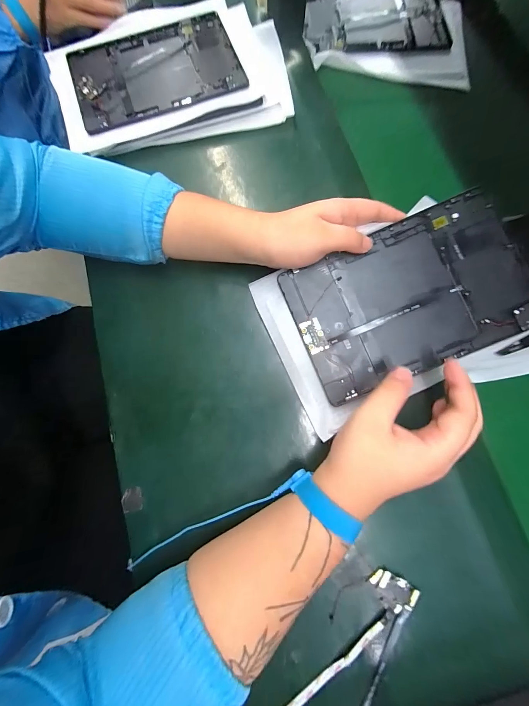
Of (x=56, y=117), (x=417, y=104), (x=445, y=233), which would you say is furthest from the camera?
(x=56, y=117)

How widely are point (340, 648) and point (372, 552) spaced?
88 millimetres

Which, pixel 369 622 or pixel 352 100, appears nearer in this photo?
pixel 369 622

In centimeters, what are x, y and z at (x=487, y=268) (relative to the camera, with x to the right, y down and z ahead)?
(23.2, -9.2, 29.6)

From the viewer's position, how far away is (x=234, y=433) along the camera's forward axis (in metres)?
0.349

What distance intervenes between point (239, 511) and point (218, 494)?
0.032 meters

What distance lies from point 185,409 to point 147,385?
0.052 m

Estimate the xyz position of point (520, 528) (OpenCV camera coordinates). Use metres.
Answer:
(0.264, 0.173, 0.328)

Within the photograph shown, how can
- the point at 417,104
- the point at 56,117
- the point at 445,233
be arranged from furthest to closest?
the point at 56,117 → the point at 417,104 → the point at 445,233

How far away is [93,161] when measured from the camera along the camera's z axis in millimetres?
316

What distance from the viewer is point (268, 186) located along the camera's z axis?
1.499 feet

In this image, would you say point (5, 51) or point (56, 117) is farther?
point (56, 117)

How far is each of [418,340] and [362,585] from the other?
250mm

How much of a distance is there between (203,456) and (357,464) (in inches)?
6.53

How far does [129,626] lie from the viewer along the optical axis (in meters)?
0.282

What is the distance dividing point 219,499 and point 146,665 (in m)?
0.121

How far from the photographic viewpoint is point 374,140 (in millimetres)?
434

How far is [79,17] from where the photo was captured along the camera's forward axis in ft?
1.315

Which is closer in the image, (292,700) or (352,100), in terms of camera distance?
(292,700)

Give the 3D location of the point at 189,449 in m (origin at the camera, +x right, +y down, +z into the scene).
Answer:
(-0.082, 0.100, 0.347)

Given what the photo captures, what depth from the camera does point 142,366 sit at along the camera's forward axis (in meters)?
0.355

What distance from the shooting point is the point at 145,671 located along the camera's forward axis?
0.255 metres

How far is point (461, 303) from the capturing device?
0.302 meters
